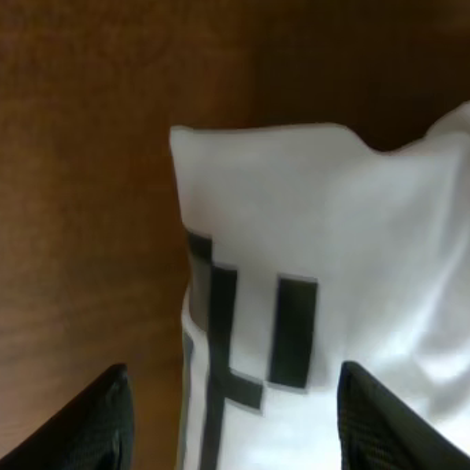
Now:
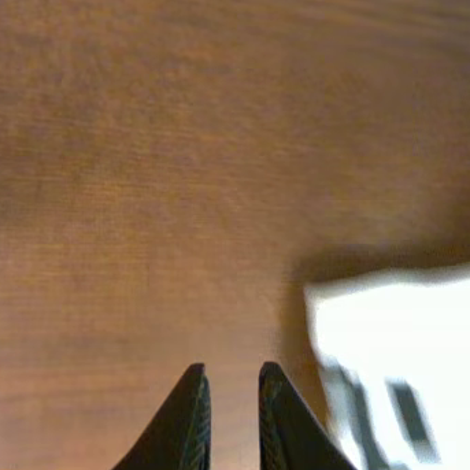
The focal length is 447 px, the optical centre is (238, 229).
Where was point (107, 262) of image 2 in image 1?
out of view
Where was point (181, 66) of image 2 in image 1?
out of view
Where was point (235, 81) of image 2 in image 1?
out of view
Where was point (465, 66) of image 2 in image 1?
out of view
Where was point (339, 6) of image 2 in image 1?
out of view
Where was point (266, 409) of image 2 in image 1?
on the gripper
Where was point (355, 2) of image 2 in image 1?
out of view
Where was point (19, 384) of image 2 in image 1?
out of view
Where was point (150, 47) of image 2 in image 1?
out of view
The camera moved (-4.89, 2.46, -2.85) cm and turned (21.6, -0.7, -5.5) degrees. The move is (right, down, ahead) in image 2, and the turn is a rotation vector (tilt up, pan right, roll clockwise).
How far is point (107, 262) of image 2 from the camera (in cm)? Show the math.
In image 1: out of view, so can't triangulate
Depth ≈ 15.4 cm
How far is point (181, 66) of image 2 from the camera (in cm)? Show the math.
In image 1: out of view, so can't triangulate
Depth ≈ 16.7 cm
